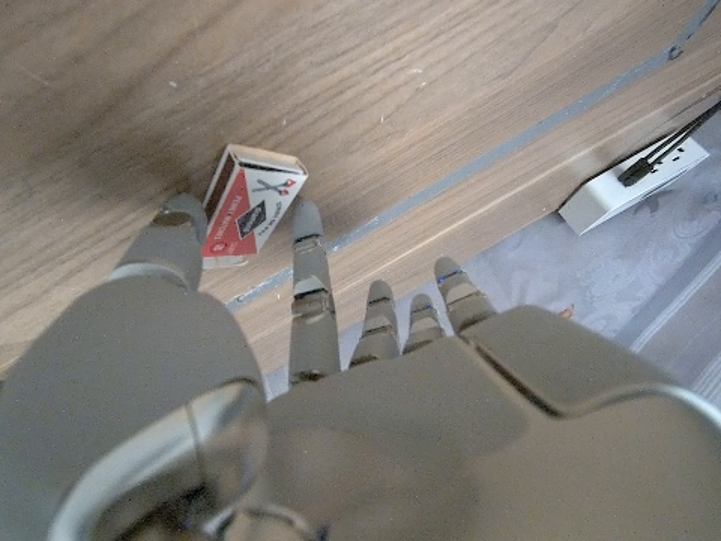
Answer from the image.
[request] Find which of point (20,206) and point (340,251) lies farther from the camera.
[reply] point (340,251)
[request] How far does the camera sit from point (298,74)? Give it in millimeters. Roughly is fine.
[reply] 118 millimeters
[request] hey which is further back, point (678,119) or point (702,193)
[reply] point (702,193)
